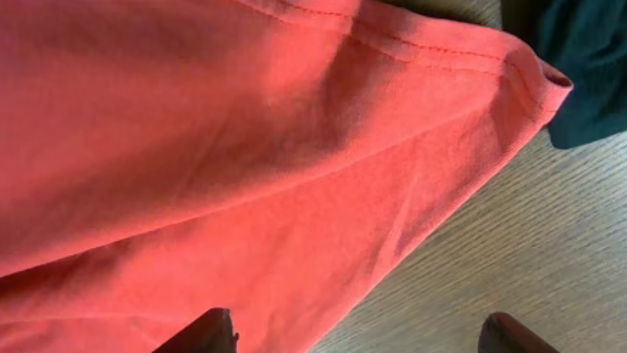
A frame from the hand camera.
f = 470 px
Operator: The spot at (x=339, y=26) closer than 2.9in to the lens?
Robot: No.
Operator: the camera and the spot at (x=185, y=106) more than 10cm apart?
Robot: Yes.
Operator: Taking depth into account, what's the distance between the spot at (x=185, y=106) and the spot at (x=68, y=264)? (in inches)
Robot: About 3.9in.
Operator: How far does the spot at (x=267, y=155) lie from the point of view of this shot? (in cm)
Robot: About 18.0cm.
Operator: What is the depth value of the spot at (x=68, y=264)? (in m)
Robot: About 0.220m.
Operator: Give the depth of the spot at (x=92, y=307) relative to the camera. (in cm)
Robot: About 22.4cm.
